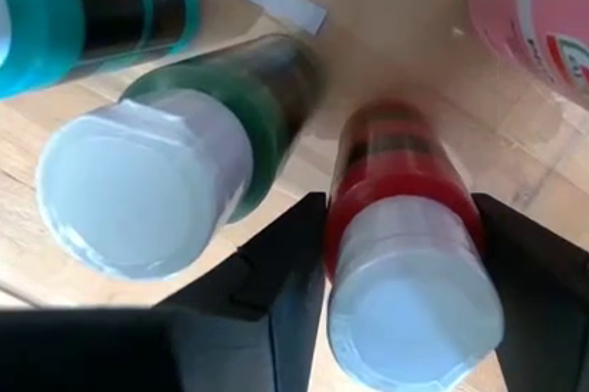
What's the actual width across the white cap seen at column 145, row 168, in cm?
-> 2.3 centimetres
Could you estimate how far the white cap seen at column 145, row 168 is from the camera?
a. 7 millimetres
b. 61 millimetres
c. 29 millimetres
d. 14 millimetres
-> b. 61 millimetres
